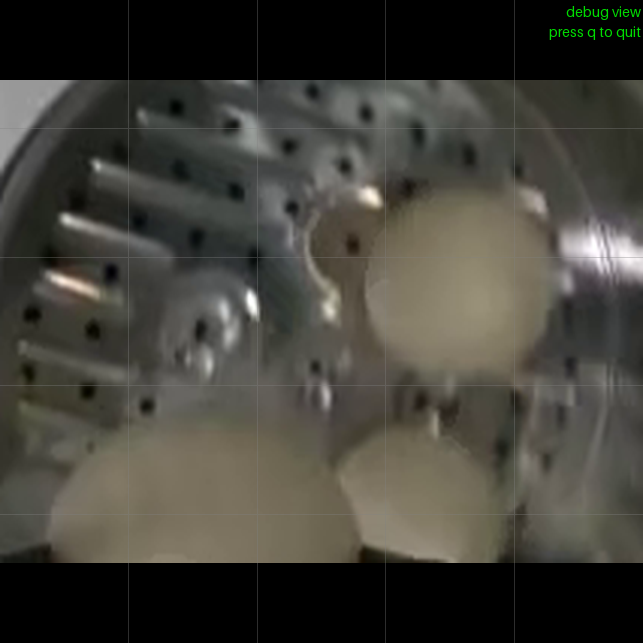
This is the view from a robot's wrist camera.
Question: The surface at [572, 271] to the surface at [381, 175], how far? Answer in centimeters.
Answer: It comes to 9.0 centimeters.

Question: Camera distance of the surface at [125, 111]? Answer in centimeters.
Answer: The surface at [125, 111] sits about 37.2 centimeters away.

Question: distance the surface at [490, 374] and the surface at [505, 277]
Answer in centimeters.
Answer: Straight line: 4.2 centimeters.

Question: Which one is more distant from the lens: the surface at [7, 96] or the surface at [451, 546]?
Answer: The surface at [7, 96] is the more distant one.

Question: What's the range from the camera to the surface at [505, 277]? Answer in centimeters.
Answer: About 42.0 centimeters from the camera.

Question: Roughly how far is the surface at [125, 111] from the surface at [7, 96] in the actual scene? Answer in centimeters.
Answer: That's roughly 14.8 centimeters.

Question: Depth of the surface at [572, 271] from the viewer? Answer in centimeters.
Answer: Maybe 43.9 centimeters.

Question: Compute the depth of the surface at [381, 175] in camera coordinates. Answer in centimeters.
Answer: The surface at [381, 175] sits about 42.8 centimeters away.

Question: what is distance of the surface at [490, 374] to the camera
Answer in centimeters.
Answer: Maybe 43.3 centimeters.

